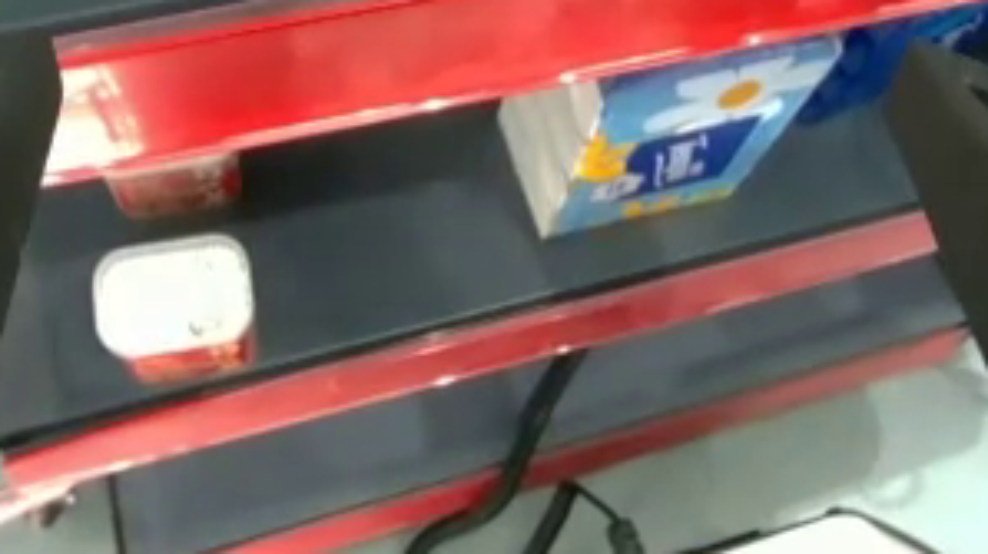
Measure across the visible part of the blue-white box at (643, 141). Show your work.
Real span ≈ 17.4 cm
Edge pixels: (518, 169), (796, 109)
Span in pixels = √((796 - 518)² + (169 - 109)²) = 284 px
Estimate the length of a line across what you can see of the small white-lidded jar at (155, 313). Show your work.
Real span ≈ 8.6 cm
Edge pixels: (96, 322), (253, 299)
Span in pixels = √((253 - 96)² + (322 - 299)²) = 159 px
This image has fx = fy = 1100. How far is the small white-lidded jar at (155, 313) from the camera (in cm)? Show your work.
Distance from the camera = focal length · real span / span in pixels = 1100 · 8.6 / 159 = 59.5 cm
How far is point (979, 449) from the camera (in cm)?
121.7
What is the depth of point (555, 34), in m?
0.325
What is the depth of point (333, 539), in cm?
104.7
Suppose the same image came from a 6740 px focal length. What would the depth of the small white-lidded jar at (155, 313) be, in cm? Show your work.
Distance from the camera = focal length · real span / span in pixels = 6740 · 8.6 / 159 = 364.6 cm
